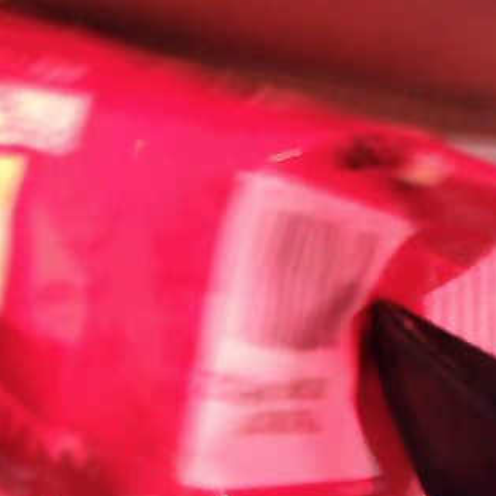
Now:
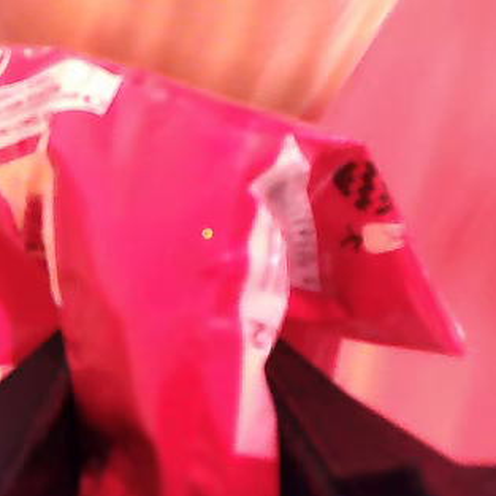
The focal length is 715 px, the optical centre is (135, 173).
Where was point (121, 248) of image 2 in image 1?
moved
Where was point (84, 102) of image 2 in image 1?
moved
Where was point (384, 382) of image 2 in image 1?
out of view
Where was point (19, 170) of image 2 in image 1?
moved
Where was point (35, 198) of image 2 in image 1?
moved
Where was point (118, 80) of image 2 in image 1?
moved
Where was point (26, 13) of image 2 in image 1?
out of view
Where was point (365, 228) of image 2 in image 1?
moved
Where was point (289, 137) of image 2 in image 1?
moved
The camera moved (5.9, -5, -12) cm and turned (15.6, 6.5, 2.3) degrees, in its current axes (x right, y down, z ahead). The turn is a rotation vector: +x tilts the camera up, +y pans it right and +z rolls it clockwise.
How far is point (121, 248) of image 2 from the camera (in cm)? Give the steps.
Same point in image 1: it moved, so can't triangulate
Estimated depth ≈ 9.4 cm
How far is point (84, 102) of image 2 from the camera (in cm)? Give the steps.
Same point in image 1: it moved, so can't triangulate
Estimated depth ≈ 10.9 cm
